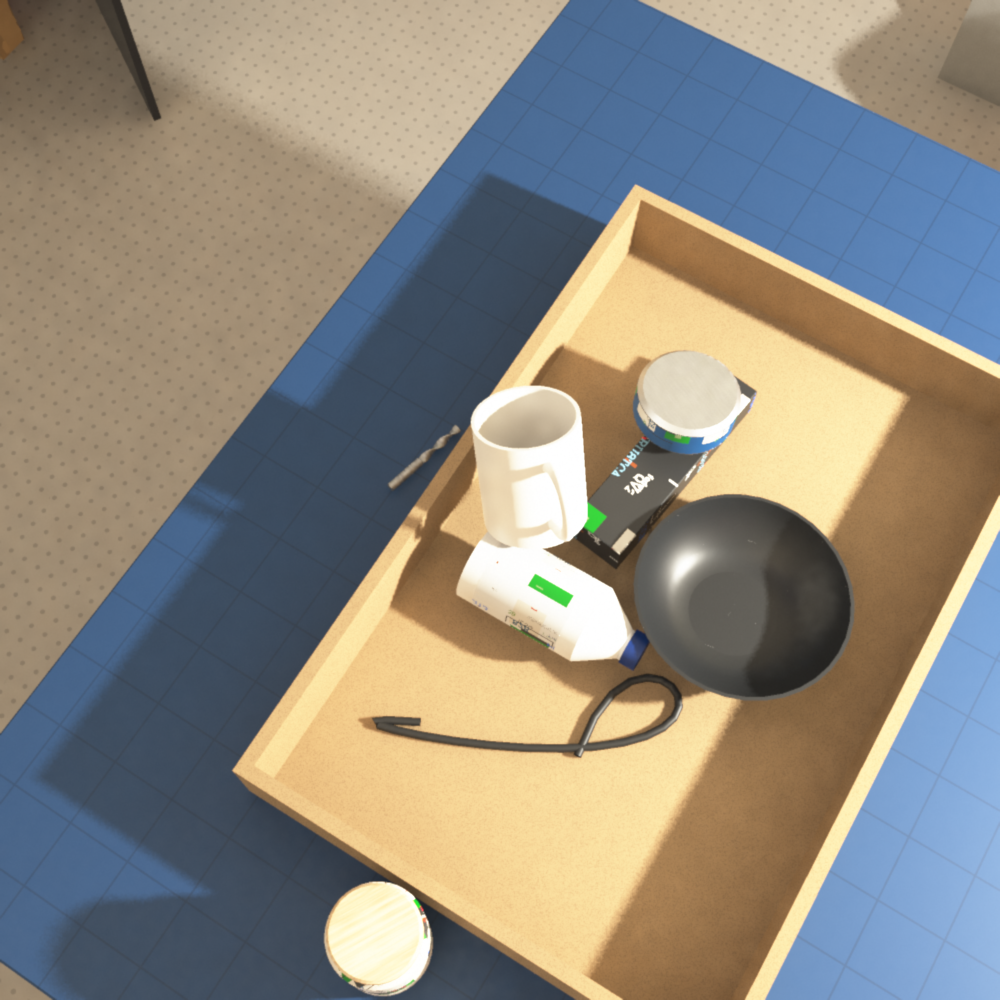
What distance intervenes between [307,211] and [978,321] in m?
1.404

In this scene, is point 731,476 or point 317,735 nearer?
point 317,735

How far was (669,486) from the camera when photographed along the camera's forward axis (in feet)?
3.631

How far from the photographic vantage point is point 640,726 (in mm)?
1066

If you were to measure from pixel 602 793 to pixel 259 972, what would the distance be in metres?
0.288

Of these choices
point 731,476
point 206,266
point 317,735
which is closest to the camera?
point 317,735

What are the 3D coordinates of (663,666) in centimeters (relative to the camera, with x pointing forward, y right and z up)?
(108.5, 13.1, -13.4)

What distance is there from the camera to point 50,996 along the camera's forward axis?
0.990 meters

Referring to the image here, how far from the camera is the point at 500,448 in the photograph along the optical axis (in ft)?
3.238

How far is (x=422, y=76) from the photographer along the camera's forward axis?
8.066 ft

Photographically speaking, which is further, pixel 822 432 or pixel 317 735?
pixel 822 432

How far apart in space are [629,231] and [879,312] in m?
0.229

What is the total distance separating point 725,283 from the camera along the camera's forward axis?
1.209m

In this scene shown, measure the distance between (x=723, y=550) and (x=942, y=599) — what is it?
175mm

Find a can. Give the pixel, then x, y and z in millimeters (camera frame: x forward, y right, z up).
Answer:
(686, 402), at (1090, 150, 79)

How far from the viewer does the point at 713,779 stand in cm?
105.0

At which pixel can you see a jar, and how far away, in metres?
(378, 939), 0.911 metres

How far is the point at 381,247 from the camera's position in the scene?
1.242m

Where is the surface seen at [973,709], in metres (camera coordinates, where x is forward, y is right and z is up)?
(1.076, 0.377, -0.167)
